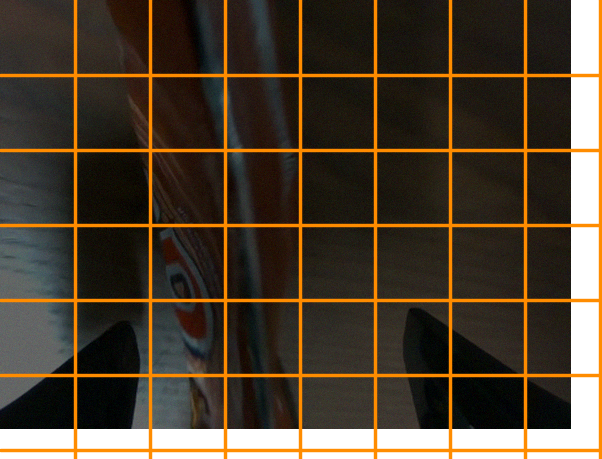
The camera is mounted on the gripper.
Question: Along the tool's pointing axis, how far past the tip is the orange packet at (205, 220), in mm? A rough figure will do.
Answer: 9 millimetres

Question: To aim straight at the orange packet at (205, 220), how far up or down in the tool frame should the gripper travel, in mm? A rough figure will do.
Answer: 31 millimetres up

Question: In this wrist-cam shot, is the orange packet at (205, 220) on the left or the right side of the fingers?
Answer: left

